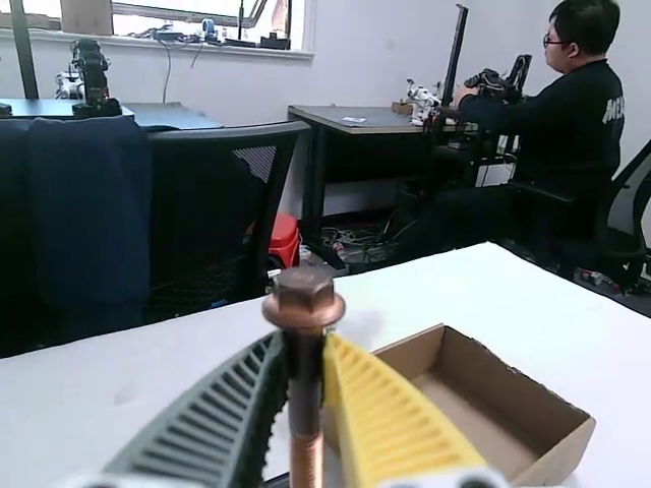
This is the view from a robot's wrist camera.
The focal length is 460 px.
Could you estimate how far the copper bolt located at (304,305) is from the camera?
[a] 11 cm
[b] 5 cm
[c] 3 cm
a

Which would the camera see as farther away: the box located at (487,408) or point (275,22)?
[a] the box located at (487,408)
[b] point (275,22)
b

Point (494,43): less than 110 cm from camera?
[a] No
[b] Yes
a

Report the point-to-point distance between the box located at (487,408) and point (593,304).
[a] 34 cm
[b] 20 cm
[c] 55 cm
a

